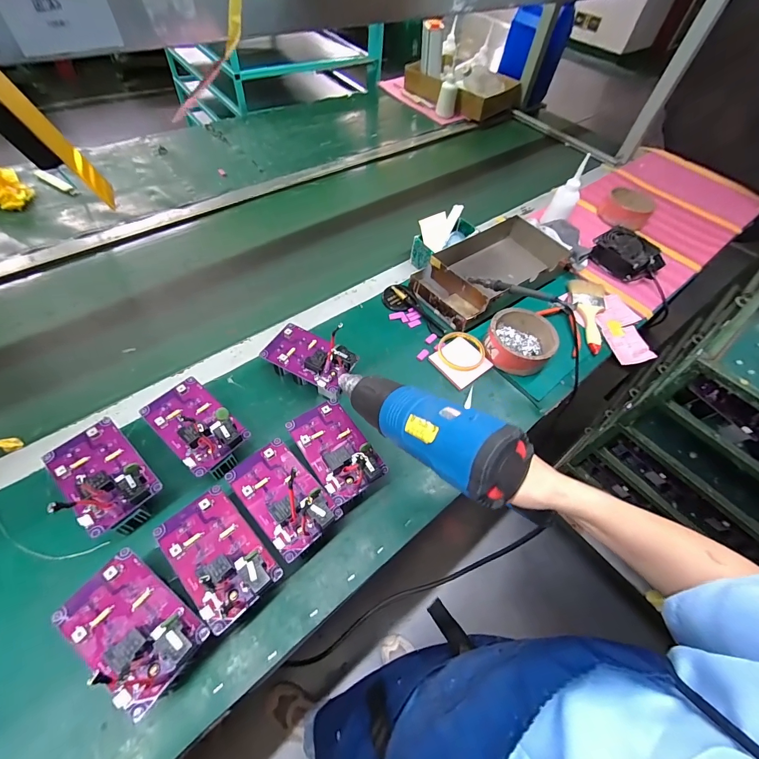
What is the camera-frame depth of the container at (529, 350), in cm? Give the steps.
Opposite edges: (483, 342), (559, 342)
Actual span parallel to the image plane ≈ 14.2 cm
Span in pixels = 559 - 483 = 76 px
Focal length ≈ 360 px
Depth = focal length * actual span / span in pixels = 360 * 14.2 / 76 = 67.3 cm
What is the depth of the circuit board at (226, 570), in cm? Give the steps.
Opposite edges: (181, 509), (251, 606)
Actual span parallel to the image plane ≈ 13.5 cm
Span in pixels = sqrt((251 - 181)^2 + (606 - 509)^2) = 120 px
Depth = focal length * actual span / span in pixels = 360 * 13.5 / 120 = 40.5 cm
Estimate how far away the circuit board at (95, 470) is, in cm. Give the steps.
Opposite edges: (48, 511), (138, 452)
Actual span parallel to the image plane ≈ 13.7 cm
Span in pixels = sqrt((138 - 48)^2 + (511 - 452)^2) = 108 px
Depth = focal length * actual span / span in pixels = 360 * 13.7 / 108 = 45.7 cm
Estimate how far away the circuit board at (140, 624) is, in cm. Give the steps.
Opposite edges: (78, 589), (172, 683)
Actual span parallel to the image plane ≈ 13.4 cm
Span in pixels = sqrt((172 - 78)^2 + (683 - 589)^2) = 133 px
Depth = focal length * actual span / span in pixels = 360 * 13.4 / 133 = 36.3 cm
